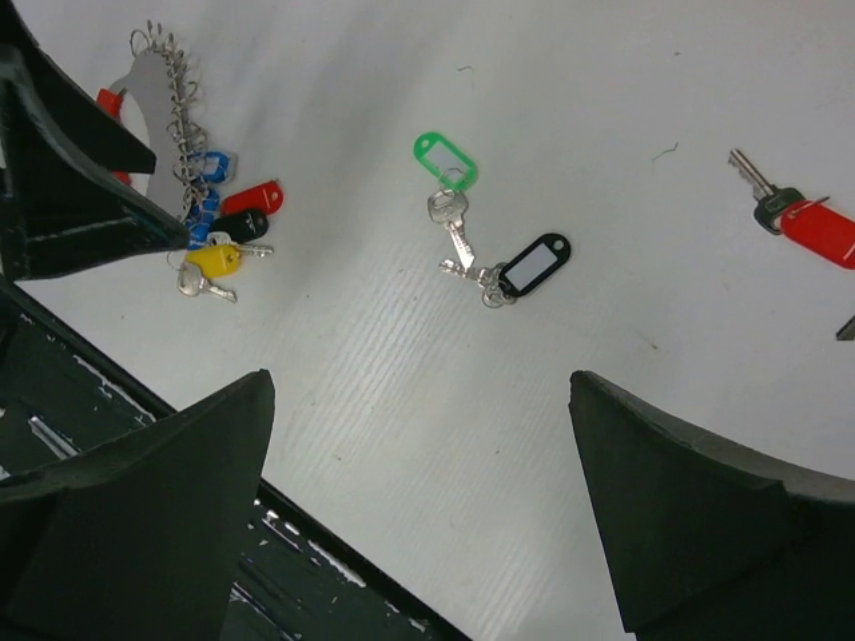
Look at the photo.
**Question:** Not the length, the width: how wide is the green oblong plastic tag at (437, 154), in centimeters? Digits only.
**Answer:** 2.2

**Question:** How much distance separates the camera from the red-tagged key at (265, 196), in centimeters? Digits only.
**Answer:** 36.7

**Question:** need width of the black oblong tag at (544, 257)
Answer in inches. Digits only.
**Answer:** 0.8

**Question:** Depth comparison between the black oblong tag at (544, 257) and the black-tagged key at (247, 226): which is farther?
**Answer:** black-tagged key

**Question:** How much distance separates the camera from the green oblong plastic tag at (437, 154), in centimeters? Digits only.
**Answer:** 33.5

